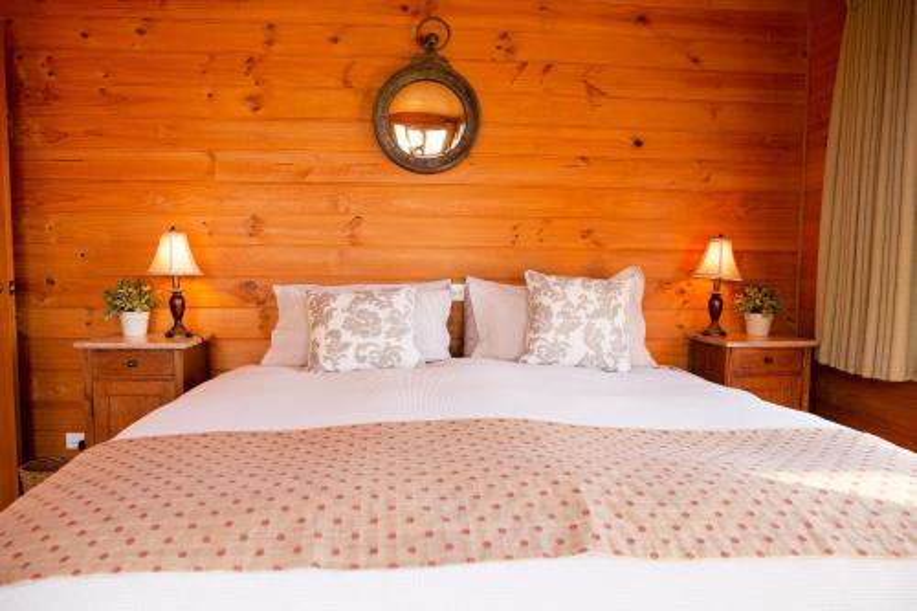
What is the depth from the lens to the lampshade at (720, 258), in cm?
302.7
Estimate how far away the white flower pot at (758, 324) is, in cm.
306.4
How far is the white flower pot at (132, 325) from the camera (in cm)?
282.6
